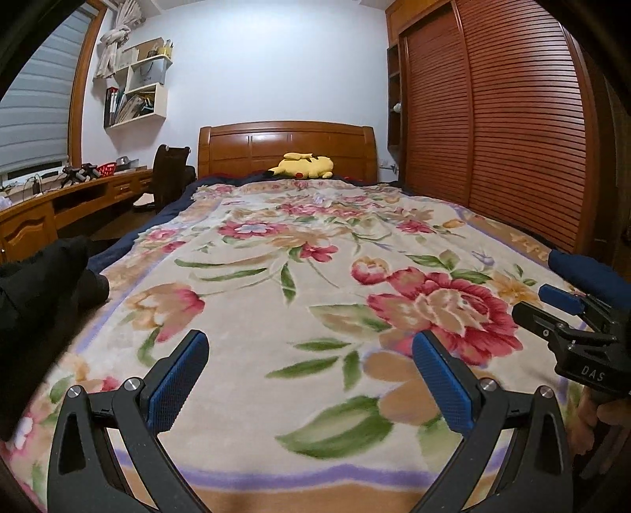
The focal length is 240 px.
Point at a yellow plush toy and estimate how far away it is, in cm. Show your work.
Location: (296, 164)
Edge pixels: (278, 164), (333, 167)
Size in the image = sqrt((333 - 278)^2 + (167 - 164)^2) = 55 px
True size: about 36.5 cm
Depth = focal length * true size / size in the image = 240 * 36.5 / 55 = 159.3 cm
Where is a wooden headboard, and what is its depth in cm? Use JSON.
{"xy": [241, 148], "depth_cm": 159.8}
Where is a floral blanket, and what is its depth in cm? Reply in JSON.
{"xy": [310, 285], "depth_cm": 38.6}
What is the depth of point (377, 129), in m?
1.763
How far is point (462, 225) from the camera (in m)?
0.696
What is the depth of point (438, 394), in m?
0.079
